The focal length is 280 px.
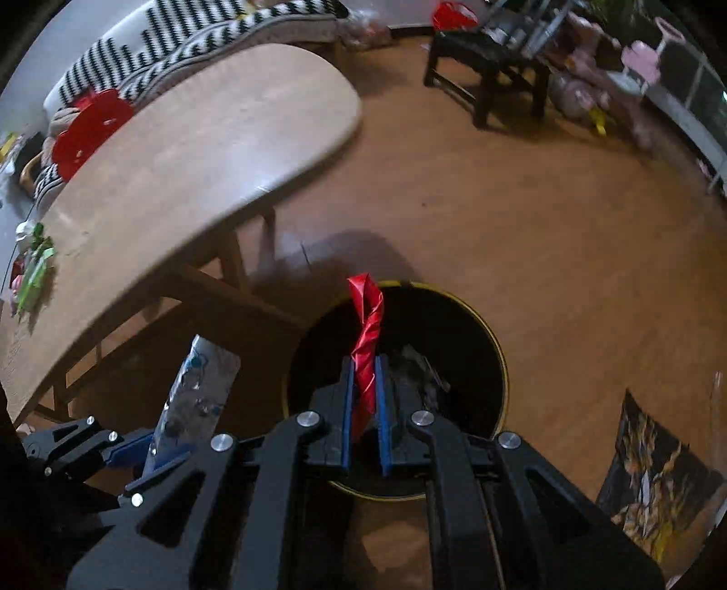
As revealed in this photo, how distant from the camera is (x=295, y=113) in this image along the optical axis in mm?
185

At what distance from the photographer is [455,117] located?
0.83m

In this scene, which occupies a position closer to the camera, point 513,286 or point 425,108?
point 513,286

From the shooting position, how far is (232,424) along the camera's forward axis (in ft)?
1.74

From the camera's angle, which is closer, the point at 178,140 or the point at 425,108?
the point at 178,140

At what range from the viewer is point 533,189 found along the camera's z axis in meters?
0.67

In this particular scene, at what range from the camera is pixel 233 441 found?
67 millimetres

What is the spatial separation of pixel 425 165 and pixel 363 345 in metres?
0.76

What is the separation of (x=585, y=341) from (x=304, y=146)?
676 mm

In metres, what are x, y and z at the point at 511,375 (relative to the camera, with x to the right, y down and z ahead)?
(0.300, 0.159, 0.499)

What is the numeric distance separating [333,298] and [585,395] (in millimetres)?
624

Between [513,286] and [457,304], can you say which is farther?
[513,286]

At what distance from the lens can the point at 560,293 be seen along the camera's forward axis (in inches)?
21.42

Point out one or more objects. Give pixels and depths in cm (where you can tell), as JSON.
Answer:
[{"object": "trash bin", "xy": [454, 327], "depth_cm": 34.3}, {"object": "blister pack", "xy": [199, 385], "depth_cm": 12.6}, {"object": "floor", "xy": [545, 227], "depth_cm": 61.5}, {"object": "black stool", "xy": [486, 67]}, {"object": "red wrapper", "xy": [366, 336]}]

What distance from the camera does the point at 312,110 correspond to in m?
0.18

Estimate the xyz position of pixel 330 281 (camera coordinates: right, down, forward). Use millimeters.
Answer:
(-79, -38, 629)

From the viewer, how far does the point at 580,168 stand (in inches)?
27.08

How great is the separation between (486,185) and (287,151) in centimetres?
68.8
